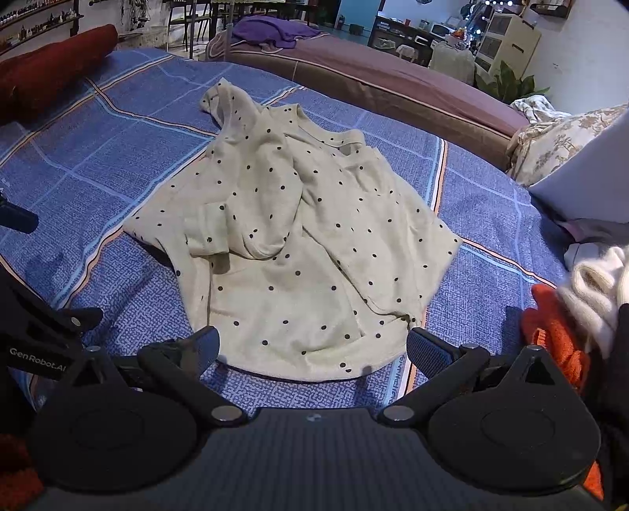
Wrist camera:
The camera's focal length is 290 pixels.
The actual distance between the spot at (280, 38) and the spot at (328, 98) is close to 56.1 cm.
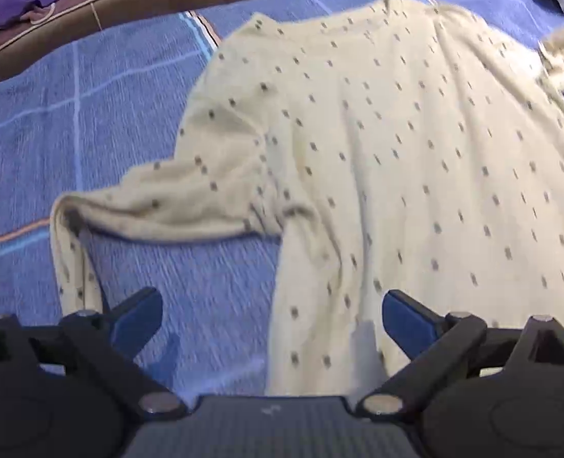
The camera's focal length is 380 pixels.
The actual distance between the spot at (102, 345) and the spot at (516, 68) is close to 41.1 cm.
